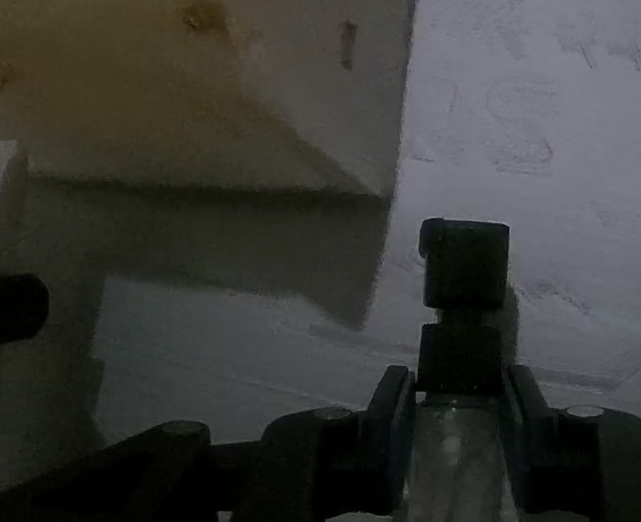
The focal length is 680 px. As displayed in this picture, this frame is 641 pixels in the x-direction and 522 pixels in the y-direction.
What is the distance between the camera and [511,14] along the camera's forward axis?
0.193 meters

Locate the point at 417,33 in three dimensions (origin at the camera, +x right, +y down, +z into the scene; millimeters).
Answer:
(28, -69, 198)

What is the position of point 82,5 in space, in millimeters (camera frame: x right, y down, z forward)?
(-53, -53, 133)

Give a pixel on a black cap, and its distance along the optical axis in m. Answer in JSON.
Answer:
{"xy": [464, 257], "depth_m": 0.135}

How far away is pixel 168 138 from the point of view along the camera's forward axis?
16.4cm

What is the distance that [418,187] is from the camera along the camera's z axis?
0.188m

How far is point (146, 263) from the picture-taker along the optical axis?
0.202 metres

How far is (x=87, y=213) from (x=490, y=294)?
5.36 inches

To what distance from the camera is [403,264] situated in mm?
184

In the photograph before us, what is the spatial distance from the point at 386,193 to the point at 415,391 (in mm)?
70

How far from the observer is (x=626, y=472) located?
0.075 meters

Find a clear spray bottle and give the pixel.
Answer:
[459,476]

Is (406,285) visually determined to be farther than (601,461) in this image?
Yes

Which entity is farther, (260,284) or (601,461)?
(260,284)

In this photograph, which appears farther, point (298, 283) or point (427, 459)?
point (298, 283)

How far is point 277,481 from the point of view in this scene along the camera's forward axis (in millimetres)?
81

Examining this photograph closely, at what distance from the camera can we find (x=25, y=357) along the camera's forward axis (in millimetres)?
205

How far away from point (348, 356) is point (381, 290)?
0.020m

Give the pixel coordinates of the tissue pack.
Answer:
[165,35]

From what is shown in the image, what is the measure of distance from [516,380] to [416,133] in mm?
94
